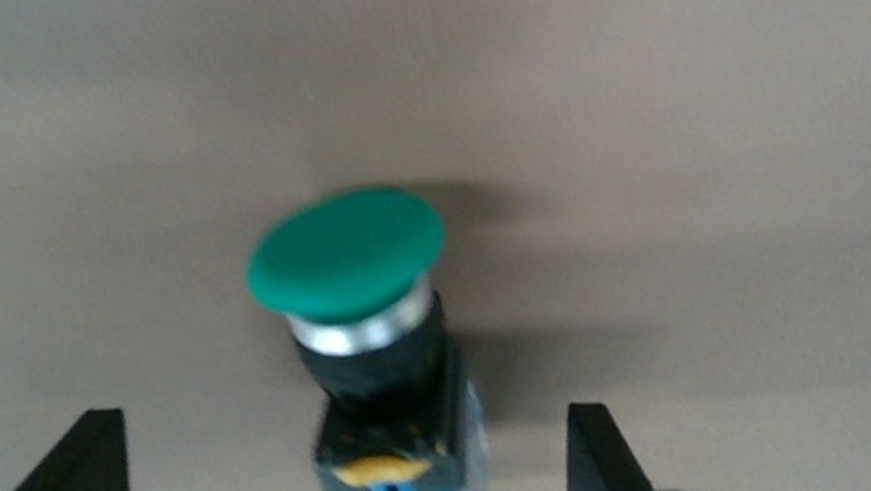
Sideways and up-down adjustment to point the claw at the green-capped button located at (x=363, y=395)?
0.4 centimeters right; 1.4 centimeters up
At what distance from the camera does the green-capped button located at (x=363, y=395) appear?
14.6 centimeters
